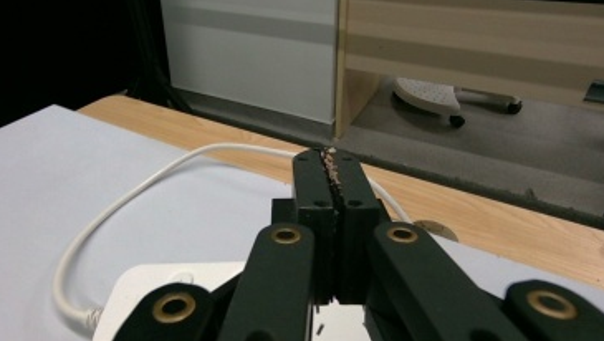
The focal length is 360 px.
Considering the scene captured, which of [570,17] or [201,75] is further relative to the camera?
[201,75]

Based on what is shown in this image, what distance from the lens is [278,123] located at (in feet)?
5.46

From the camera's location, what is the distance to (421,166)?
4.691 feet

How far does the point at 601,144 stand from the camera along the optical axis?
154.0cm

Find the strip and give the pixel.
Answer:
(138, 288)

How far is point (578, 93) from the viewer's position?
1.12 m

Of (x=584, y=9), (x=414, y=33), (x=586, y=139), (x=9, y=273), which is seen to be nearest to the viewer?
(x=9, y=273)

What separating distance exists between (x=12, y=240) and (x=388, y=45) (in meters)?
1.26

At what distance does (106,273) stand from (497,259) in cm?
31.0

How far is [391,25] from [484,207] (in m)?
1.06

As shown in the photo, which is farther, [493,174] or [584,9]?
[493,174]

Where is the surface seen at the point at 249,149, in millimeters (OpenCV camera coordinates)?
(-55, -21, 373)

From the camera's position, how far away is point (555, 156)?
1476 mm

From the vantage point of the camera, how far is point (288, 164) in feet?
1.39

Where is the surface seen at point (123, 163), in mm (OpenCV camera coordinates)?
(-204, -8, 403)

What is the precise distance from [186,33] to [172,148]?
1391mm

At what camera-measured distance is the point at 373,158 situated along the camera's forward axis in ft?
4.85

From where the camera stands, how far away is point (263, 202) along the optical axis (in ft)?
1.13
